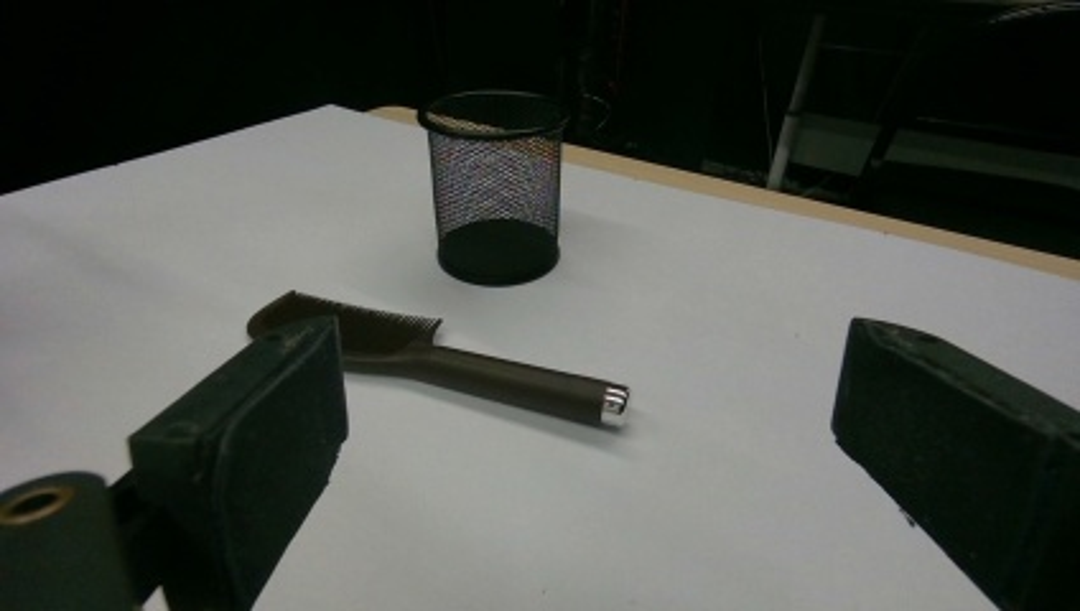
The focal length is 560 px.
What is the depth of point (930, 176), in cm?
106.6
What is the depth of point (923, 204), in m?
0.962
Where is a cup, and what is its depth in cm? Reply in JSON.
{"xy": [485, 113], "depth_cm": 35.7}
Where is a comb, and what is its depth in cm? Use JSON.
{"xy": [388, 339], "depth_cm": 29.1}
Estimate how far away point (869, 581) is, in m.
0.197
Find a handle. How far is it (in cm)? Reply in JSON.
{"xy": [564, 395], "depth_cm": 24.8}
